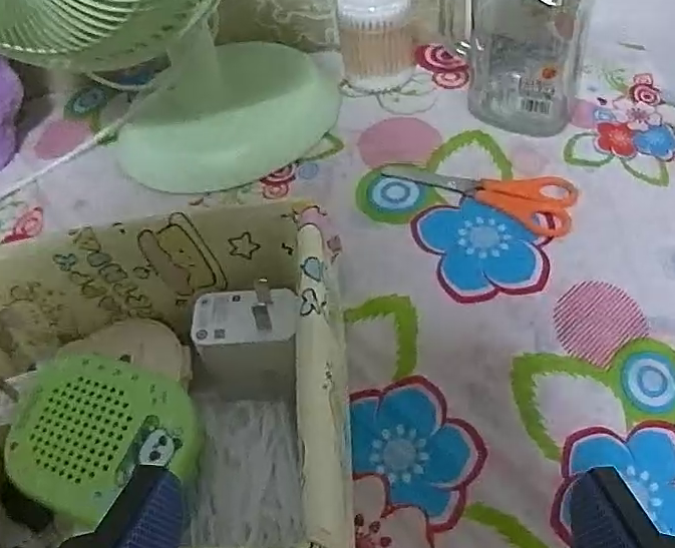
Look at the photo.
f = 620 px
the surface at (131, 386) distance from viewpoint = 25.3 cm
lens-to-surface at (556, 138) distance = 41.0 cm
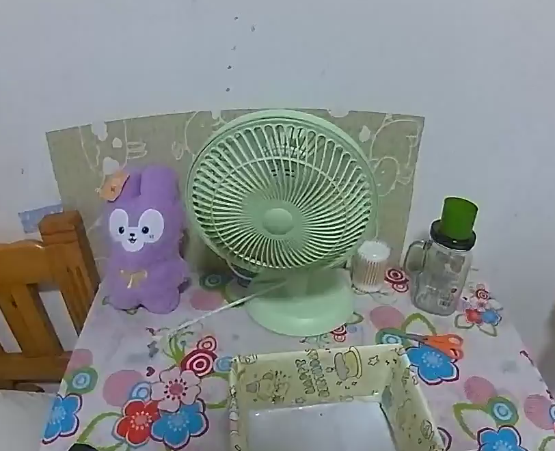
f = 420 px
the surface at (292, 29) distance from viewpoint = 56.1 cm
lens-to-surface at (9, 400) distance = 54.3 cm
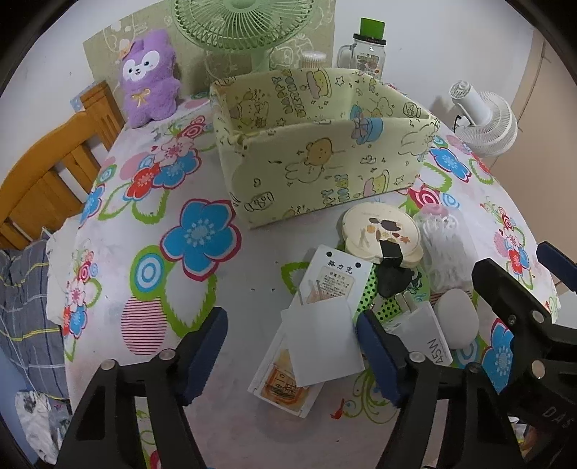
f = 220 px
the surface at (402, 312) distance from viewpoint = 15.9 cm
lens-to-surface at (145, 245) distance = 19.8 cm
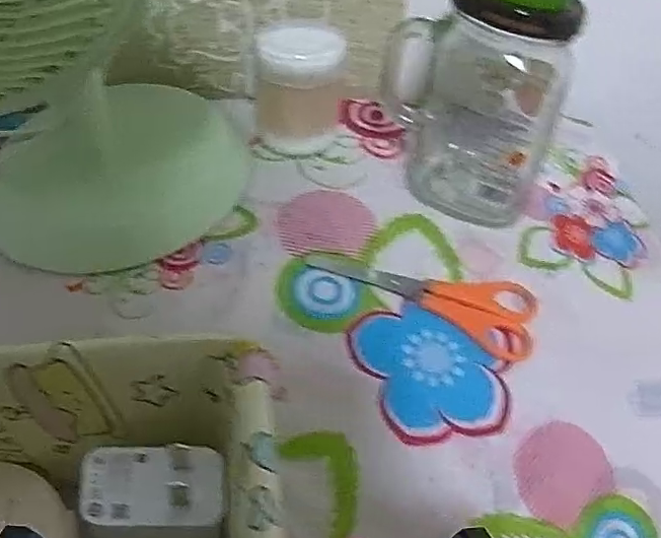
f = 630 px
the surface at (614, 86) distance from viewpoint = 47.1 cm
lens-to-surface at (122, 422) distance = 19.5 cm
